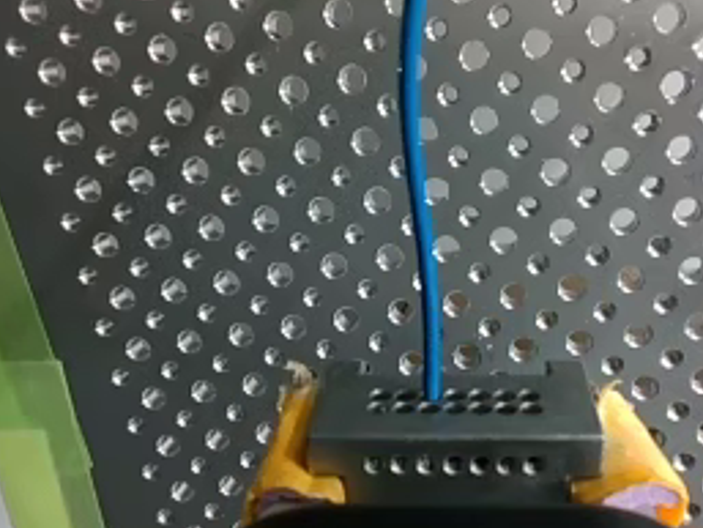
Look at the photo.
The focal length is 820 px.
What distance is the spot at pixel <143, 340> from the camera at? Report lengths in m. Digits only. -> 0.314
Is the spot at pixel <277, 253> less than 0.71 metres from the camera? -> Yes
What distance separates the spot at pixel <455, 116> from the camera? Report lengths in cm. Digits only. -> 26.8
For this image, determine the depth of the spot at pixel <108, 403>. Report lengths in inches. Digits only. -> 12.8
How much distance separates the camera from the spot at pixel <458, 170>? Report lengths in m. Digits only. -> 0.272
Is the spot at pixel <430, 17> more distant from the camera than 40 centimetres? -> No
